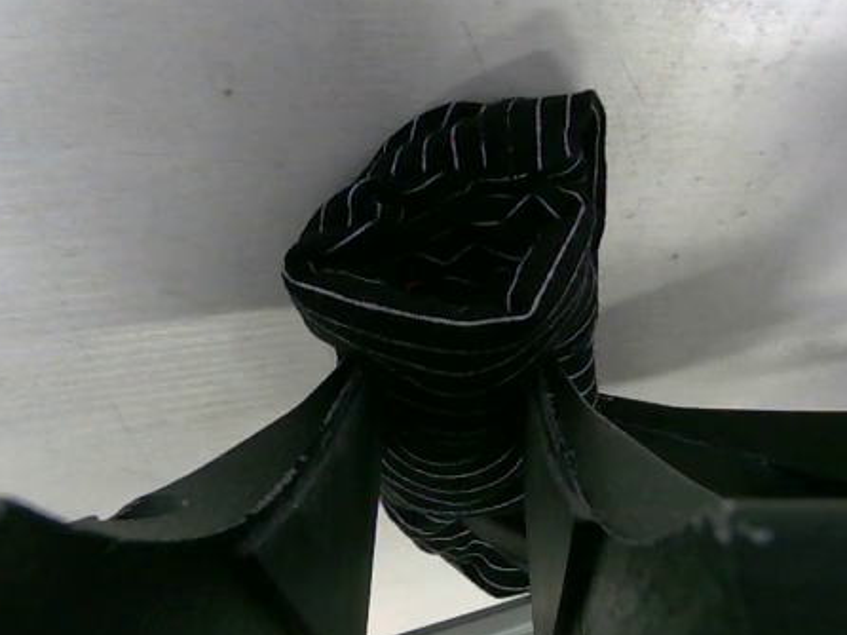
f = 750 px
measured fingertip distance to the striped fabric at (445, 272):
2.3 centimeters
